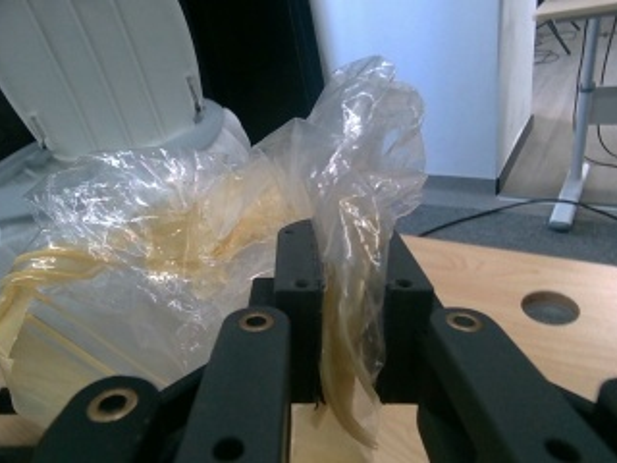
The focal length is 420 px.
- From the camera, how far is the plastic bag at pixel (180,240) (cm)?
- It's roughly 19.0 centimeters from the lens.
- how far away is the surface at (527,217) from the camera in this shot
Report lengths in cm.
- Approximately 158.4 centimeters.
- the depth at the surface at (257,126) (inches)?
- Somewhere near 63.1 inches.
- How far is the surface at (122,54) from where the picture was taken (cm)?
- 34.8 centimeters.
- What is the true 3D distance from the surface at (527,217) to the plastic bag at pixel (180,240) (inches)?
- They're about 64.9 inches apart.
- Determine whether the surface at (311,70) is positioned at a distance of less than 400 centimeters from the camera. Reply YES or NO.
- YES.
